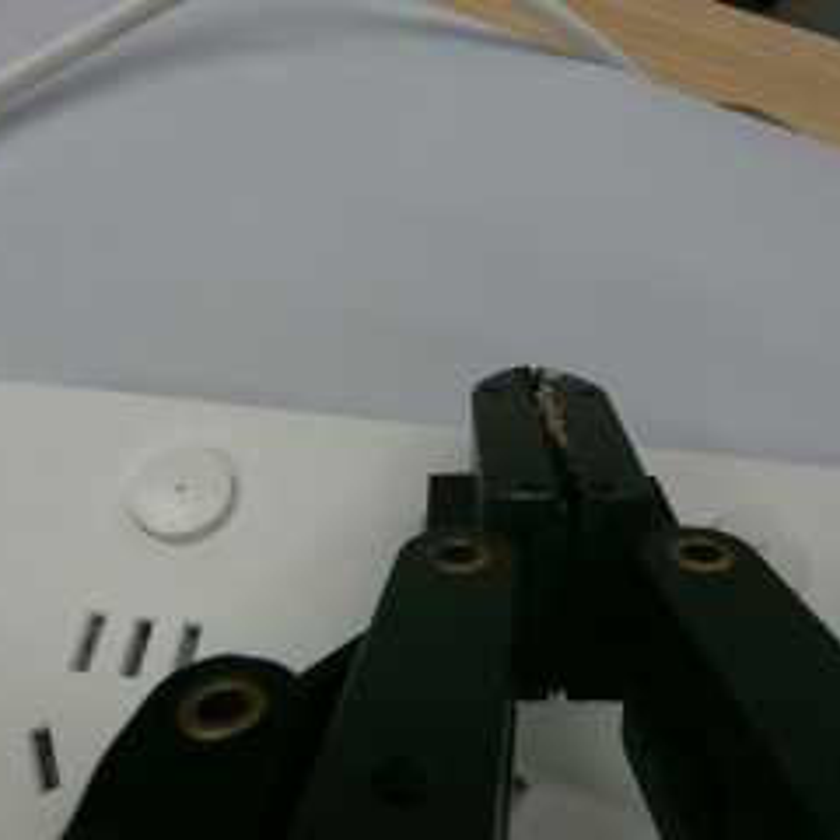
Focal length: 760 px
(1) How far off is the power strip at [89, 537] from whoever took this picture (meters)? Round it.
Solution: Depth: 0.11 meters.
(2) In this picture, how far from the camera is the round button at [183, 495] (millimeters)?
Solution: 110 millimeters, roughly.
